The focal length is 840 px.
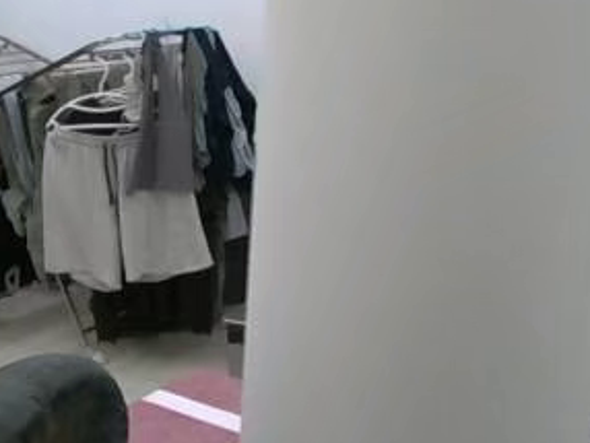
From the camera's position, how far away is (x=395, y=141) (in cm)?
7.7

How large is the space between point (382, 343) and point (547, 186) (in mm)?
21

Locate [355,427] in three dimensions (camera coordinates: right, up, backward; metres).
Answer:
(0.006, -0.020, -0.080)

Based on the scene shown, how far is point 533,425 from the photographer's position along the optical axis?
8.2 cm

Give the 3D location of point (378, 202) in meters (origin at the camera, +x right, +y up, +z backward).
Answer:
(0.008, 0.002, -0.078)

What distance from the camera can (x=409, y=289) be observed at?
0.252ft

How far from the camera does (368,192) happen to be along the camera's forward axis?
7.9 centimetres

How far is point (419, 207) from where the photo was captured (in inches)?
3.02

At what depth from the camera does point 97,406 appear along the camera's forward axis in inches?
3.45

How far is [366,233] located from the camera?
7.9 centimetres

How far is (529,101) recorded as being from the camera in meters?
0.07

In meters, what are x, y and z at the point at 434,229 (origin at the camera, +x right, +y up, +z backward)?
(0.013, -0.001, -0.076)

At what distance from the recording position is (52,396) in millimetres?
80
